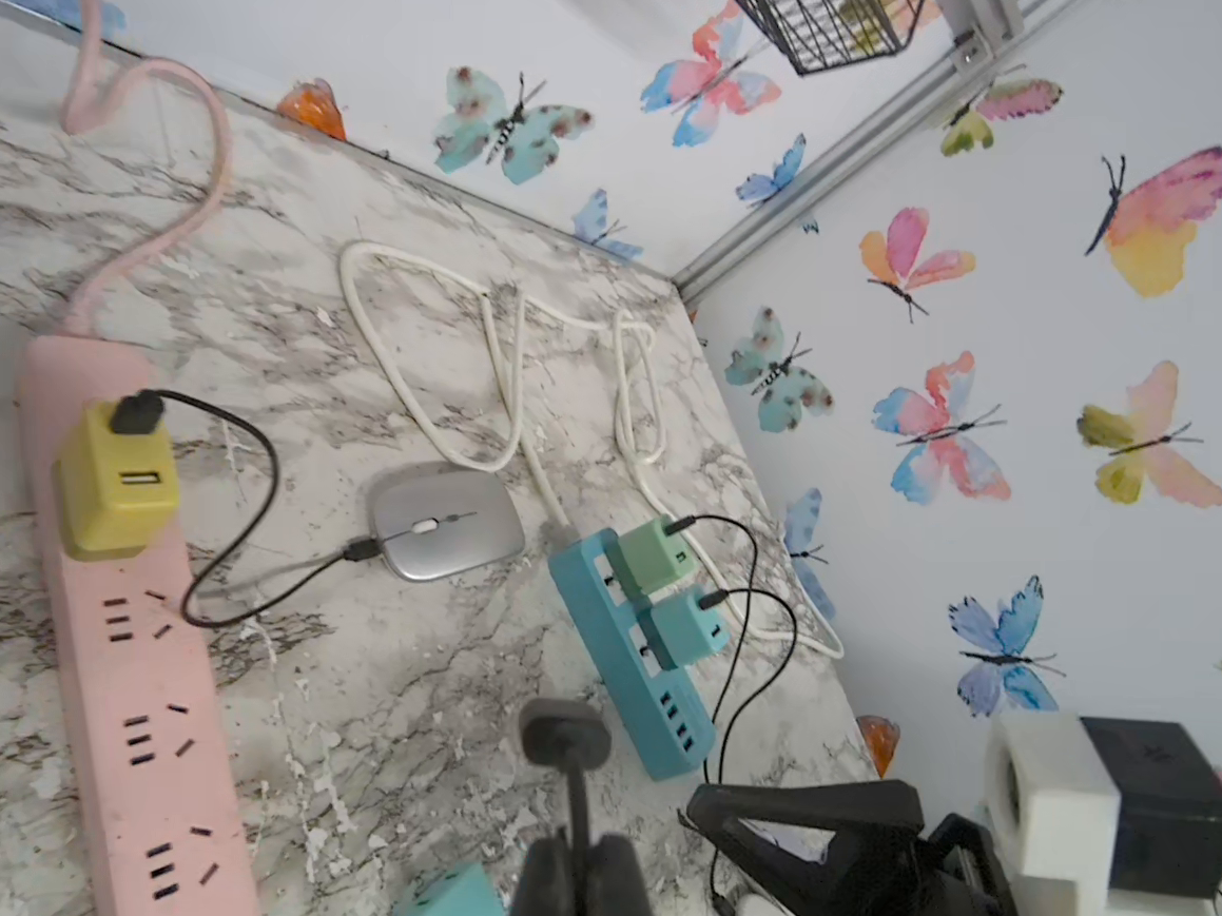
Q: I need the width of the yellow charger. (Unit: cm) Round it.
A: Probably around 4 centimetres.
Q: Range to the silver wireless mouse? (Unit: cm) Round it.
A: I'd estimate 41 centimetres.
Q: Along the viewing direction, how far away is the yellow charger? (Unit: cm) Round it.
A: Maybe 24 centimetres.
